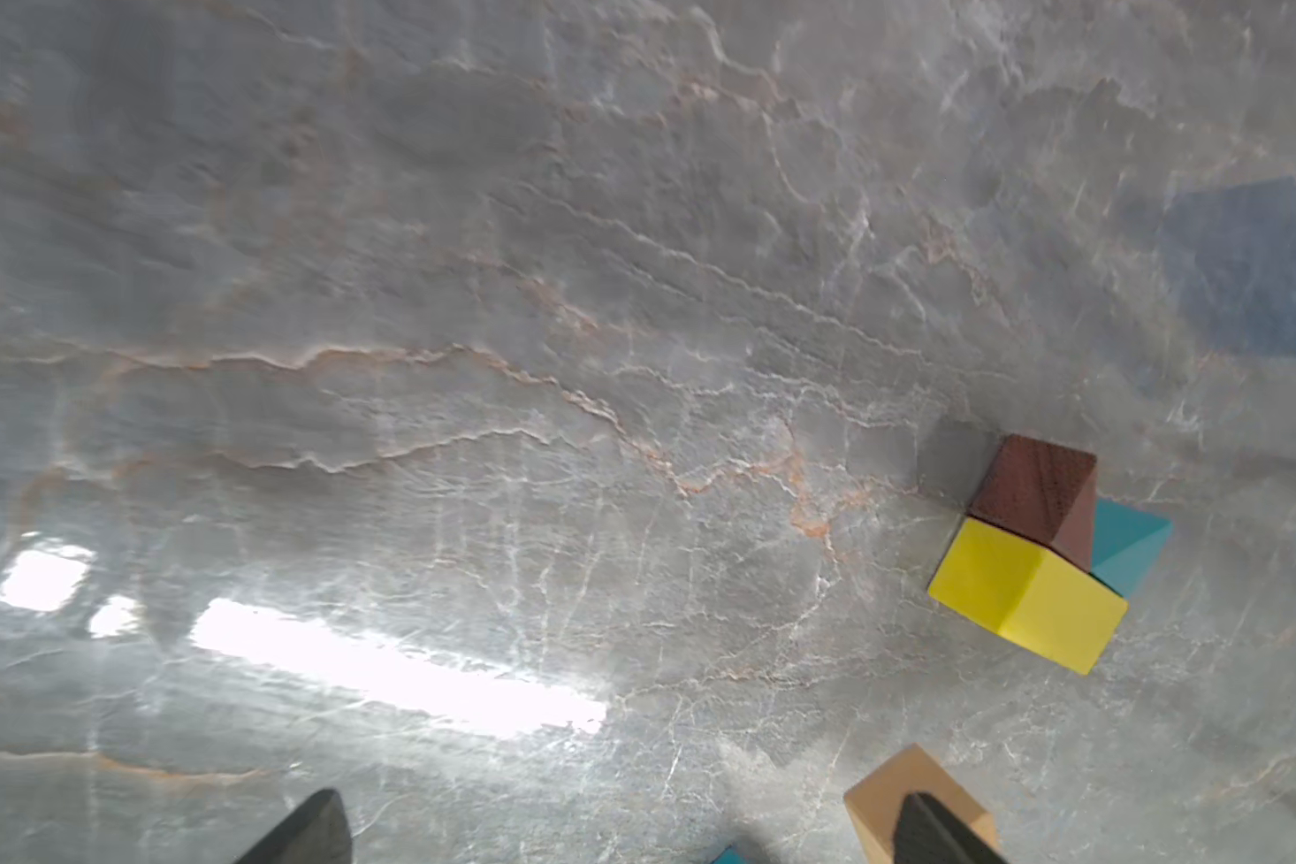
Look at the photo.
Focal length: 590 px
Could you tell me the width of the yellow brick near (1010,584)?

Around 29 mm across.

